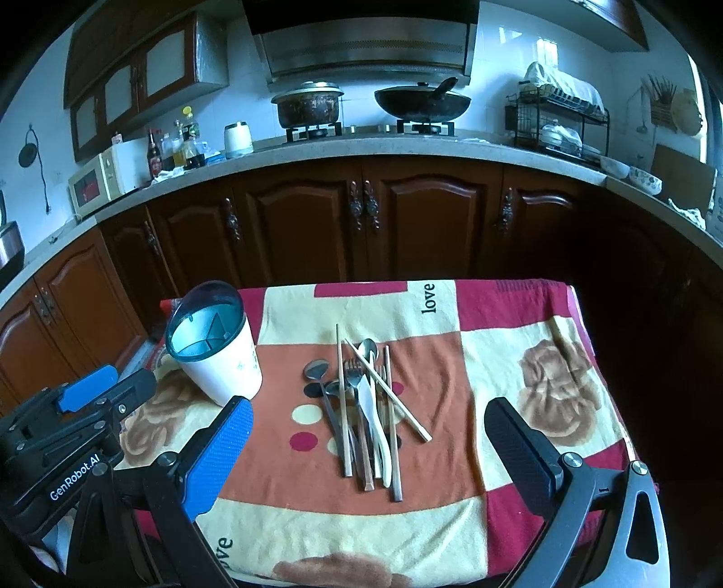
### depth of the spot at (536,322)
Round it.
43 cm.

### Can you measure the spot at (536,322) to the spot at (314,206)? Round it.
65 cm.

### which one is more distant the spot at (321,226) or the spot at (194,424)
The spot at (321,226).

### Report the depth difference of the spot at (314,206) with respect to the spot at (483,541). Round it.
55 cm.

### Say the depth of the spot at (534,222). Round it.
71 cm.

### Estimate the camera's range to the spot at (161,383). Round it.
39 cm.

